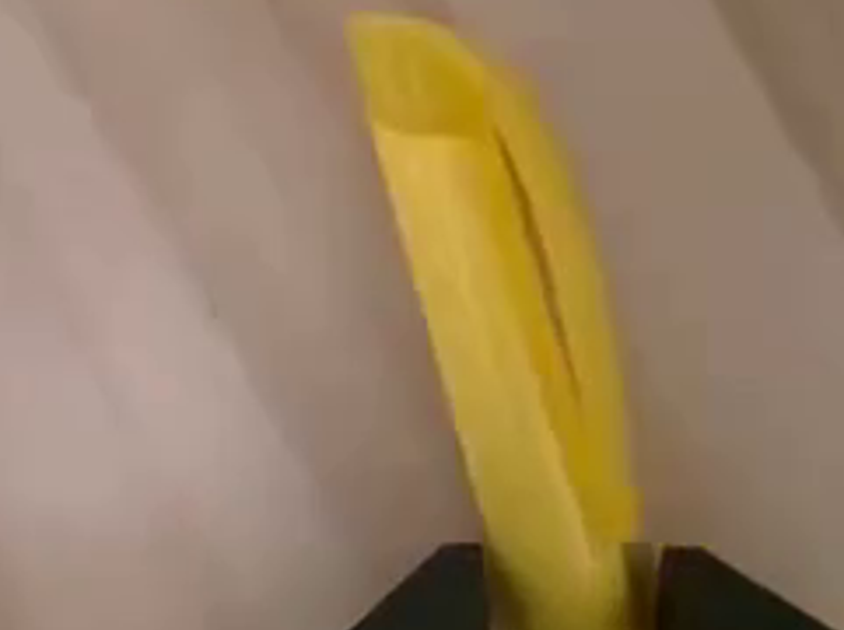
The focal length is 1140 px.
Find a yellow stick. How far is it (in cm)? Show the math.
Position in the image: (509, 285)
Edge pixels: (484, 533), (636, 491)
Span in the image = √((636 − 484)² + (533 − 491)²) = 158 px
True span ≈ 1.4 cm
Distance = focal length × true span / span in the image = 1140 × 1.4 / 158 = 10.1 cm
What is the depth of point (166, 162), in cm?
11.0
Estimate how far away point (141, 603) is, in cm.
11.0
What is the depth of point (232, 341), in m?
0.11
